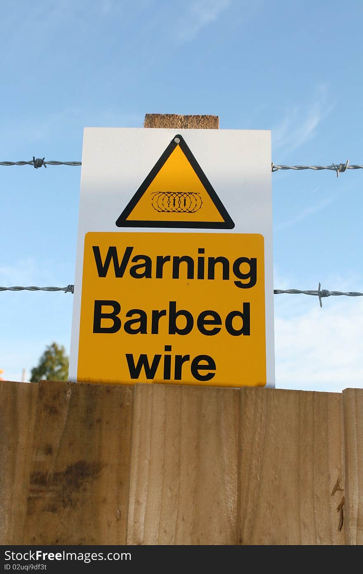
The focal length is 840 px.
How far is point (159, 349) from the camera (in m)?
0.887
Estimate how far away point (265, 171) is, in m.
0.948
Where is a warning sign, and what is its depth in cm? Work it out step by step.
Position in the image: (174, 258)
Endpoints: (172, 382), (181, 129)
Apparent span = √((181 - 172)² + (382 - 129)²) = 253 px
Actual span ≈ 27.5 cm
Distance from the camera = focal length × actual span / apparent span = 840 × 27.5 / 253 = 91.3 cm
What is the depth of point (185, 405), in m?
0.771
